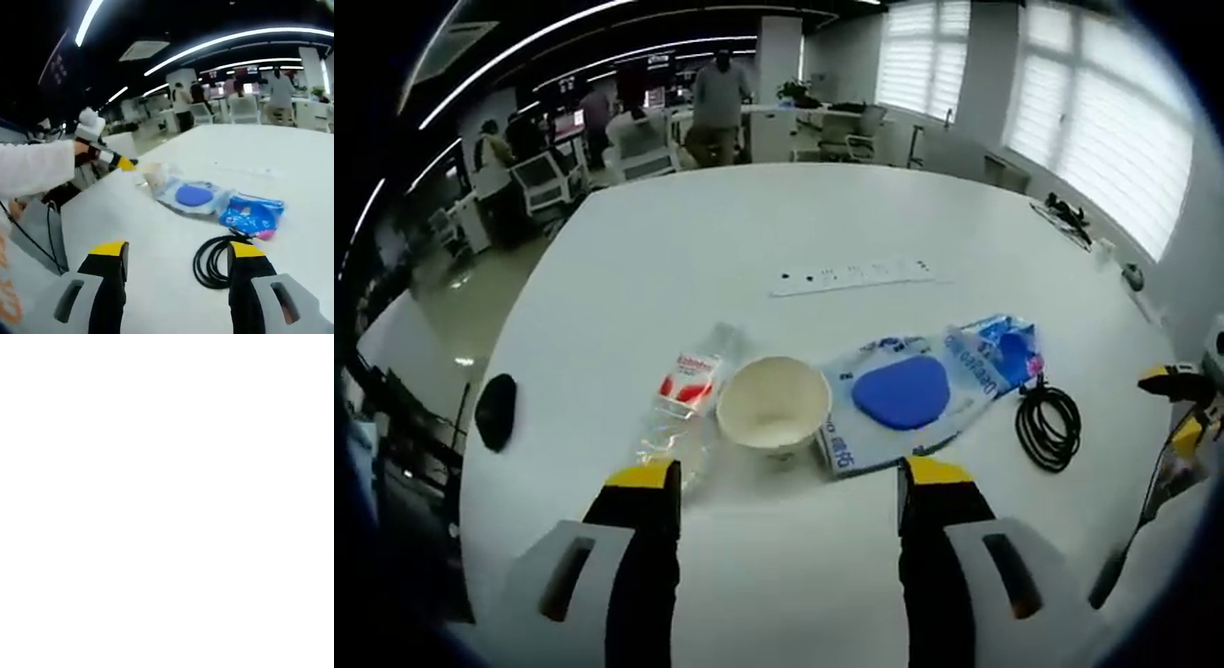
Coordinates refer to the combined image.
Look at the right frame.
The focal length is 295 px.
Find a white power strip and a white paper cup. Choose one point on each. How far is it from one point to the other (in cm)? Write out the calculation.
White power strip: at (856, 275), depth ≈ 41.0 cm
White paper cup: at (774, 404), depth ≈ 20.3 cm
Offset in the image plane ≈ 16.9 cm
Depth offset = 41.0 − 20.3 = 20.7 cm
Total distance = √(offset in the image plane² + depth offset²) = √(16.9² + 20.7²) = 26.7 cm
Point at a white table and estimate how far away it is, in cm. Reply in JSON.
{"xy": [752, 223], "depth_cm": 50.8}
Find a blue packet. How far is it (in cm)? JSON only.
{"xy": [999, 348], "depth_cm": 31.0}
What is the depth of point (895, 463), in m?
0.233
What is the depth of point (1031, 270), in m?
0.487
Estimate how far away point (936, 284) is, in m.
0.411
